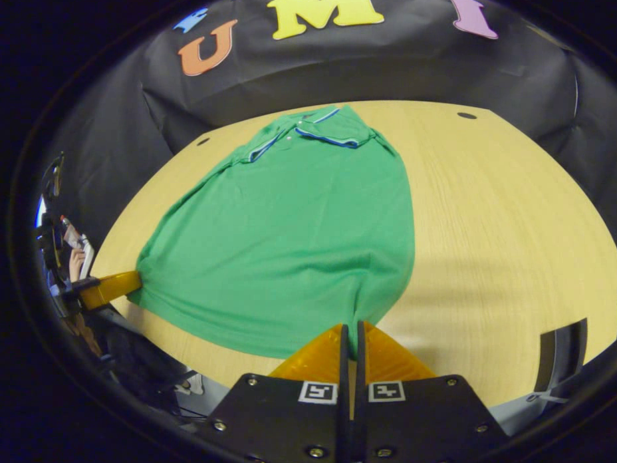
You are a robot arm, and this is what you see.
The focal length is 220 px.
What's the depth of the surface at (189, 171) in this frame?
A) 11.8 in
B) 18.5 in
B
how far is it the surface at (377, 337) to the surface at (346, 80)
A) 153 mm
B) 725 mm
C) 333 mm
B
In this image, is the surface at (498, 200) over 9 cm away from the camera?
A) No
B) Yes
B
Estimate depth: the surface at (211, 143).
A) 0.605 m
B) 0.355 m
A
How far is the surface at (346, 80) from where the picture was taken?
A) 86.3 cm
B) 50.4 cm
B
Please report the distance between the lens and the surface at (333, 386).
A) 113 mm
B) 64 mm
B
